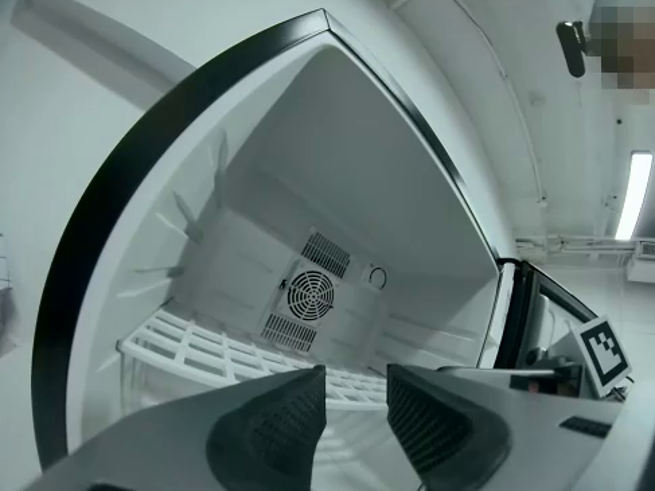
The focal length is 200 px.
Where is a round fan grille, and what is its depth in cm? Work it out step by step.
Location: (310, 292)
Endpoints: (310, 271), (310, 320)
Span in pixels = 320 - 271 = 49 px
Physical span ≈ 8.3 cm
Depth = focal length * physical span / span in pixels = 200 * 8.3 / 49 = 33.9 cm
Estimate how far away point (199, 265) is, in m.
0.228
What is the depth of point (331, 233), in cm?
34.6
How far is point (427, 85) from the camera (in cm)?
107.5
